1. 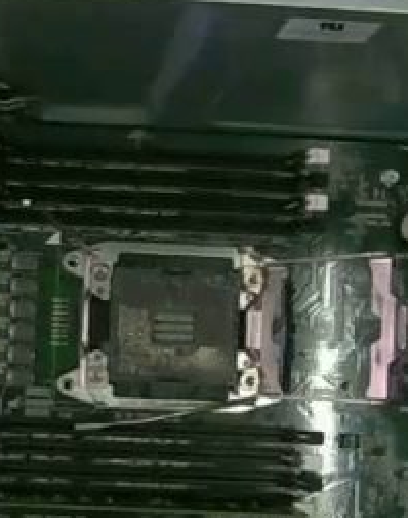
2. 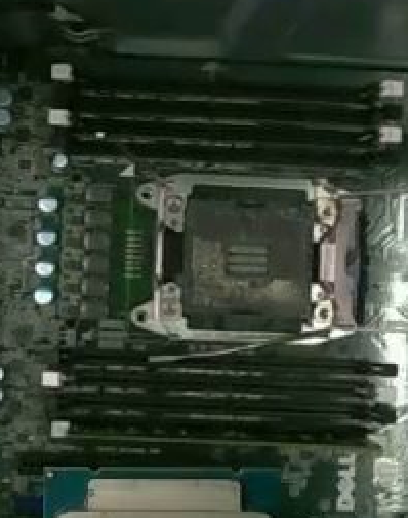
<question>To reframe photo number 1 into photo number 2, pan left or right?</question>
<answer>left</answer>
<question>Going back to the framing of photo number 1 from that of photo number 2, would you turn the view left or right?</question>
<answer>right</answer>
